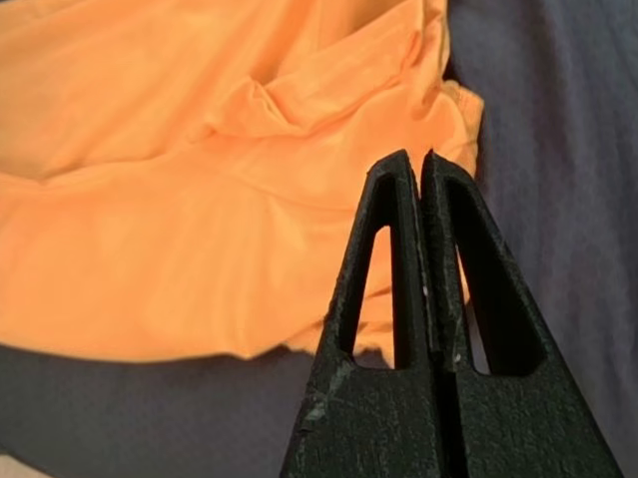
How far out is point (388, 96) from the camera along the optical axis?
0.353 metres

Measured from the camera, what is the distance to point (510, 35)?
1.120ft

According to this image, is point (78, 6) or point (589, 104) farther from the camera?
point (78, 6)

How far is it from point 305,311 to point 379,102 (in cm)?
12.3

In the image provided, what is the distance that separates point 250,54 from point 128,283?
0.543ft

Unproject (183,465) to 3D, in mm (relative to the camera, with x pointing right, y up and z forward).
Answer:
(-78, -130, 386)

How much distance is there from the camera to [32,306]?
0.453 metres

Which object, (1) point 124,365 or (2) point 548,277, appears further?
(1) point 124,365

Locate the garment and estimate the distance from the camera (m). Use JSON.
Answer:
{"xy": [138, 163], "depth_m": 0.437}

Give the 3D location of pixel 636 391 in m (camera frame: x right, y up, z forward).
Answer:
(0.139, -0.067, 0.275)

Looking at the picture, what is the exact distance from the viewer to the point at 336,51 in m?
0.371

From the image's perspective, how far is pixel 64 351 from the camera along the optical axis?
438 millimetres

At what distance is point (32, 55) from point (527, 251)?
0.423 m

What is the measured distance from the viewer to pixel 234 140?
1.320 ft

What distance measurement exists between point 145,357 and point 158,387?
0.020 metres

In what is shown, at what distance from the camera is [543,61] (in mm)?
327

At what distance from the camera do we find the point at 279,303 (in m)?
0.356

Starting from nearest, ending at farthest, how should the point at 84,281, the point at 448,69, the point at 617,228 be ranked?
the point at 617,228, the point at 448,69, the point at 84,281
